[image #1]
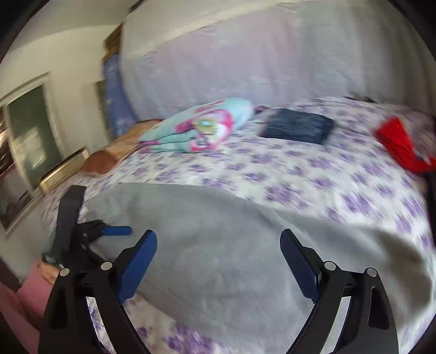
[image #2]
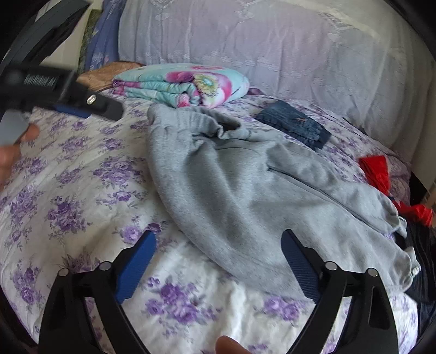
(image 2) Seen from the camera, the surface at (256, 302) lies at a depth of 12.7 cm.
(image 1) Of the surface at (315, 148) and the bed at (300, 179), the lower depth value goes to the bed at (300, 179).
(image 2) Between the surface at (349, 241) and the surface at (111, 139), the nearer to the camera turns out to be the surface at (349, 241).
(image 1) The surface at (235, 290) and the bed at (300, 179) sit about 26.3 cm from each other.
